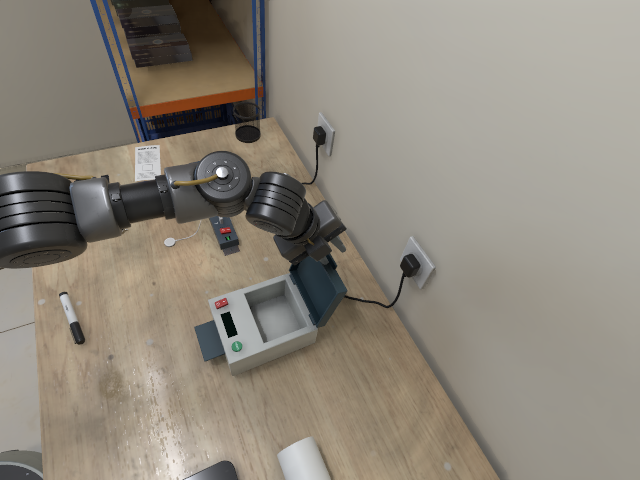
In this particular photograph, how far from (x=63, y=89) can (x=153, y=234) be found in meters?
1.468

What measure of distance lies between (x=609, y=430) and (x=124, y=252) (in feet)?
3.271

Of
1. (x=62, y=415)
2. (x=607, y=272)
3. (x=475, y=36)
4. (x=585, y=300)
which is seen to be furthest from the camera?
(x=62, y=415)

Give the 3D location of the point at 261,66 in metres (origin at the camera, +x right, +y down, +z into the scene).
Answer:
(-0.197, -0.584, 1.320)

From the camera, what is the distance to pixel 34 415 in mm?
1510

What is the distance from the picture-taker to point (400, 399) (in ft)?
2.679

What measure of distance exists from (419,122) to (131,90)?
909mm

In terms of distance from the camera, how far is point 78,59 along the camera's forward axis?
6.175 feet

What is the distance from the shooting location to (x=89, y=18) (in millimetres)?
1778

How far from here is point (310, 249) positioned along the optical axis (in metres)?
0.629

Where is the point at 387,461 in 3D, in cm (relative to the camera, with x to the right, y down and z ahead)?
(12.8, 42.0, 74.4)

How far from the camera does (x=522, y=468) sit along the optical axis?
69.7 cm

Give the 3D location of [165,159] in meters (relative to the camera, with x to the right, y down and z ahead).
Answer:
(-0.464, -0.242, 1.178)

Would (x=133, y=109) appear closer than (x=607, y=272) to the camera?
No

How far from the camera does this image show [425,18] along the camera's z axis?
599 millimetres

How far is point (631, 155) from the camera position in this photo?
39.6 centimetres

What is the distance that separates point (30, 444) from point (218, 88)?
1.467m

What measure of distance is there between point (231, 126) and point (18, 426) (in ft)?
4.544

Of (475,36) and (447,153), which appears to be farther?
(447,153)

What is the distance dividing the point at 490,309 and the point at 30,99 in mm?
2273

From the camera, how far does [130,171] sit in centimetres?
113.4

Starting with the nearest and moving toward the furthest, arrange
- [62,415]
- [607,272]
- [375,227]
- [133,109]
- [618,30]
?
[618,30] → [607,272] → [62,415] → [375,227] → [133,109]

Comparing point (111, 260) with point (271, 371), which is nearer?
point (271, 371)
